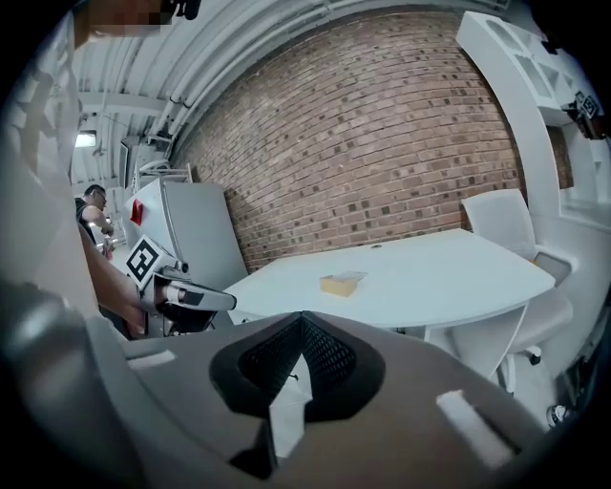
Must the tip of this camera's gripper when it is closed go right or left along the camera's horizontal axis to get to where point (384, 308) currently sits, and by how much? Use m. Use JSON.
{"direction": "right", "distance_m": 0.191}

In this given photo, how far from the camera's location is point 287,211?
0.986 meters

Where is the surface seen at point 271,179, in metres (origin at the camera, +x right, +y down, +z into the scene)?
(-0.233, -0.452, 0.971)

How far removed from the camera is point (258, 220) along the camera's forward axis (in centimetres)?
111.8

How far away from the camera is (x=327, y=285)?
0.421 metres

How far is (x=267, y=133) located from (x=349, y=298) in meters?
1.145

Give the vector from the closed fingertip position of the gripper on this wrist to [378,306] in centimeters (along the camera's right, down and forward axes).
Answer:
(18.4, 10.0, 19.8)

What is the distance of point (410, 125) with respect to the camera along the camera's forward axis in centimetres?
53.9

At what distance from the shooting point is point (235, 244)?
1.166m

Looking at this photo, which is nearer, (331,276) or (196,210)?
(331,276)

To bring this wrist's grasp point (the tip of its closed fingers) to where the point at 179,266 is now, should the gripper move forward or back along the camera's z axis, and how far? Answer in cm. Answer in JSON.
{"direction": "forward", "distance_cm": 9.3}

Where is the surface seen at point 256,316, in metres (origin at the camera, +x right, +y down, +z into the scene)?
(-0.158, 0.247, 0.433)

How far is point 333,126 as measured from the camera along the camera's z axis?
70.9 cm

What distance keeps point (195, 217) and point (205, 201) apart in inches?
6.44

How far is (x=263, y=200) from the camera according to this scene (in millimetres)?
1049

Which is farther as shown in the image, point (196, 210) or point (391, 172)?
point (196, 210)

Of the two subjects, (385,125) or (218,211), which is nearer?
(385,125)

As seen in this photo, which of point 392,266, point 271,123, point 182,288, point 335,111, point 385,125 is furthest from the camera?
point 271,123

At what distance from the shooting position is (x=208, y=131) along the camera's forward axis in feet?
3.684

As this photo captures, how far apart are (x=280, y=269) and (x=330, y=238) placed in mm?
370

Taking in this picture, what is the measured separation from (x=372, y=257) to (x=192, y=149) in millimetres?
2158

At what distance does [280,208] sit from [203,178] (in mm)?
1065

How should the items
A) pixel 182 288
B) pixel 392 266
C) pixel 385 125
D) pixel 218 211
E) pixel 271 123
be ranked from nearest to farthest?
pixel 182 288 < pixel 392 266 < pixel 385 125 < pixel 271 123 < pixel 218 211

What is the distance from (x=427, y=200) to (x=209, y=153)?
185.1cm

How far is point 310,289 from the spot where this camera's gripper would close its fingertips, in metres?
0.403

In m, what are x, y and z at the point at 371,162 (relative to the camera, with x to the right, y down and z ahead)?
(0.371, -0.434, 0.689)

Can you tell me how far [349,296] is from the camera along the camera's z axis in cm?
38.2
